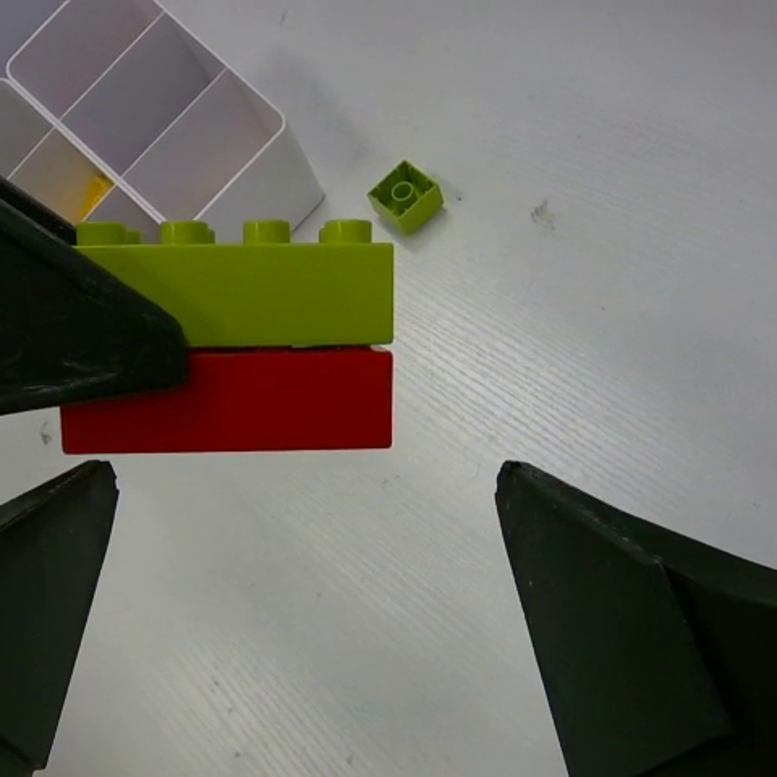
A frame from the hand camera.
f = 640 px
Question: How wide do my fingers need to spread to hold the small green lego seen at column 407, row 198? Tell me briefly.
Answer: Best guess: 3.4 cm.

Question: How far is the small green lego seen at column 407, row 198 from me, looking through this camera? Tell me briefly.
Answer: Depth: 37.6 cm.

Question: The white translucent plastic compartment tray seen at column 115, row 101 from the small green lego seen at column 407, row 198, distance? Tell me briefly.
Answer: Estimated: 19.0 cm.

